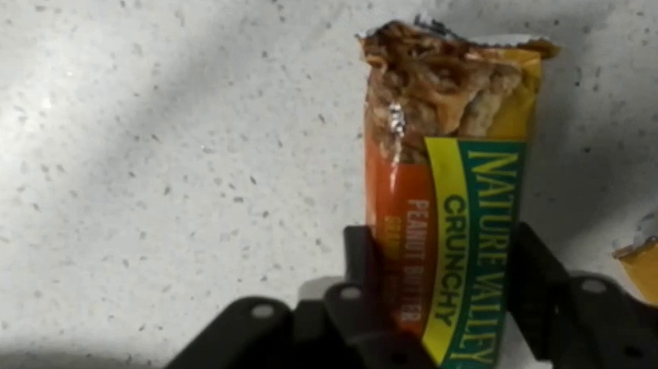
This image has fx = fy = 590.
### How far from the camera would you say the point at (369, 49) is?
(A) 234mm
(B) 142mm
(B) 142mm

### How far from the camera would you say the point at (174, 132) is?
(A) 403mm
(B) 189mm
(B) 189mm

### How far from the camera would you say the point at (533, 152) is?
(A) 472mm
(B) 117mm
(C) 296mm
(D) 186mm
(D) 186mm

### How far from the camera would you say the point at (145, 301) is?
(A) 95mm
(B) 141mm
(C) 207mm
(C) 207mm

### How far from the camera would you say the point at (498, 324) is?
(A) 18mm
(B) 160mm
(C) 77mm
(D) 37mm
(B) 160mm

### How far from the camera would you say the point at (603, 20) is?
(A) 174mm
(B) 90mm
(A) 174mm

